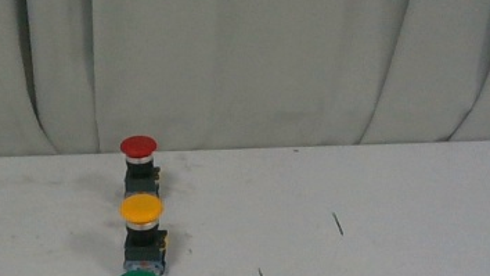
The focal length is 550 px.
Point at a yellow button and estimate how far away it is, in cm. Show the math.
Pixel: (140, 208)
Edge pixels: (119, 209), (162, 209)
Apparent size = 162 − 119 = 43 px
Actual size ≈ 3.7 cm
Depth = focal length × actual size / apparent size = 550 × 3.7 / 43 = 47.3 cm
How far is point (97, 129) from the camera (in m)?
0.682
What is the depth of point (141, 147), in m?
0.568
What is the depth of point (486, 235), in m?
0.549
